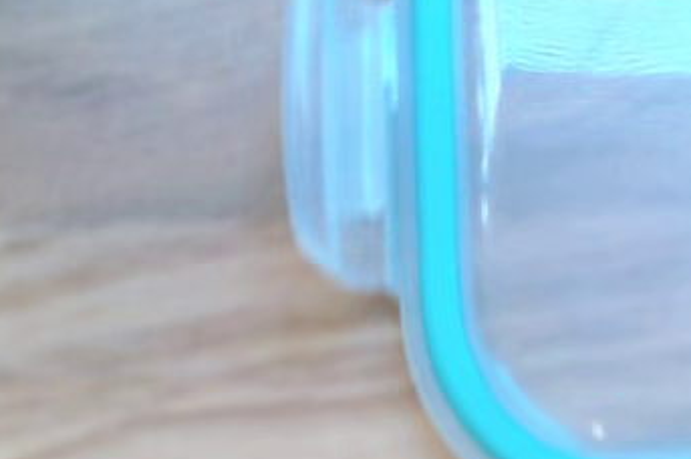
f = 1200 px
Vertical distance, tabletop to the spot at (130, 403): 0.0 centimeters
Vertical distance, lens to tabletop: 20.8 centimeters
